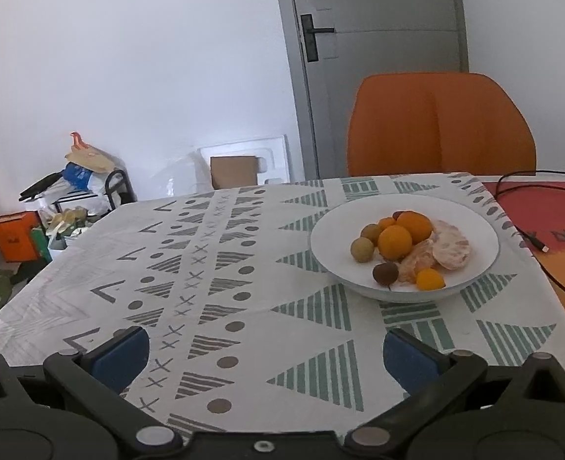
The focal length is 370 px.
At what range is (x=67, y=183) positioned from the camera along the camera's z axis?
6.100 ft

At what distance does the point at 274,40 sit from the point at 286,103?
324 millimetres

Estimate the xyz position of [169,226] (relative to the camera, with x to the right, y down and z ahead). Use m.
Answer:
(-0.181, -0.007, 0.570)

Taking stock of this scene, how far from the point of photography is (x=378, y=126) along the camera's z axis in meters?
0.800

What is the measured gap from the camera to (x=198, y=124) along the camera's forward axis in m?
1.835

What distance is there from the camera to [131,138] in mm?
1897

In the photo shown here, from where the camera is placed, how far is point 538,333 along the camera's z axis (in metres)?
0.263

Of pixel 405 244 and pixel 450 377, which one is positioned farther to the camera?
pixel 405 244

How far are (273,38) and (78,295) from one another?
1564 mm

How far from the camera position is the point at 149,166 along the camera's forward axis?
6.452 ft

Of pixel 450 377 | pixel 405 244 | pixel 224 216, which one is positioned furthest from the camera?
pixel 224 216

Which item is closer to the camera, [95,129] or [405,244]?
[405,244]

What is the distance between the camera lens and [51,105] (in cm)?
182.8

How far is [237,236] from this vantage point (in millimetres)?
488

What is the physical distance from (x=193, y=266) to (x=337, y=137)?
58.55 inches

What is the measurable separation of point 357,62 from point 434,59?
38.9 cm

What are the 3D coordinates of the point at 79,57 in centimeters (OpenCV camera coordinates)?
(-113.0, -98.8, 168.4)

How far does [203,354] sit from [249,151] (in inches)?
64.01

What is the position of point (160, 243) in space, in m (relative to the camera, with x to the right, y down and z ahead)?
(-0.179, 0.020, 0.518)

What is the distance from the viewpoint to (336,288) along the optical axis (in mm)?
375

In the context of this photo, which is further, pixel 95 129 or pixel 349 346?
pixel 95 129

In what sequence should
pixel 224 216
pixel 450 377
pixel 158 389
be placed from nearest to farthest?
pixel 450 377
pixel 158 389
pixel 224 216

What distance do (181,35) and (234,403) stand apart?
1.813 m
